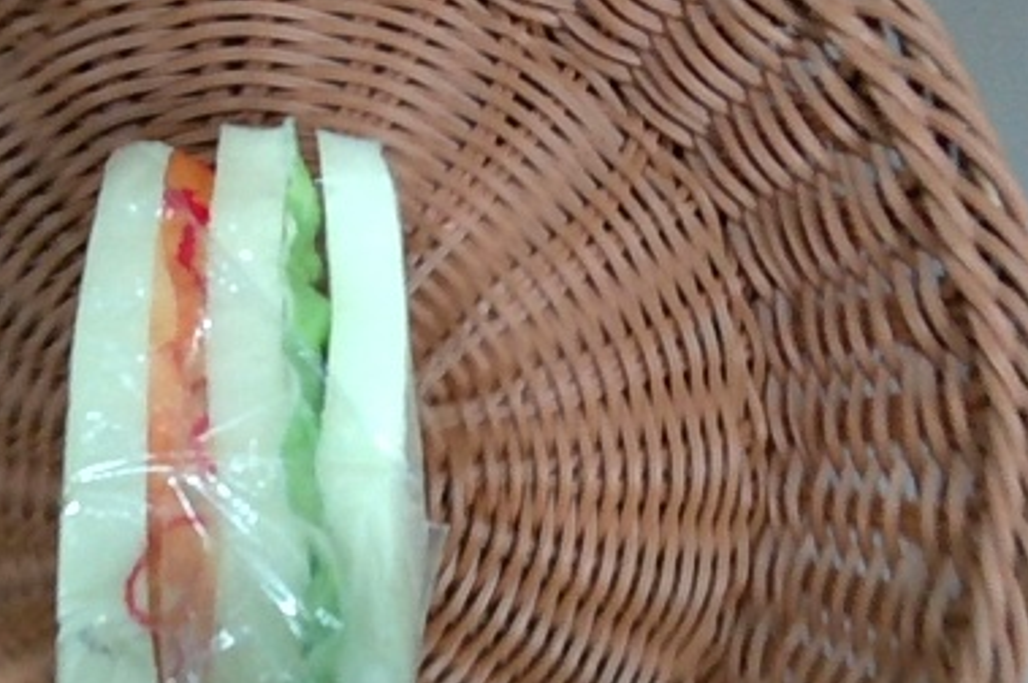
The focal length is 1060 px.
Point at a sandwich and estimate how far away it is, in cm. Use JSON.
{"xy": [242, 524], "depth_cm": 12.9}
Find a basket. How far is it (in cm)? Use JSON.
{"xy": [736, 348], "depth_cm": 22.8}
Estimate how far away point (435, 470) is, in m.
0.230
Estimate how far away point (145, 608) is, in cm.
12.5
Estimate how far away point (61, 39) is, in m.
0.214
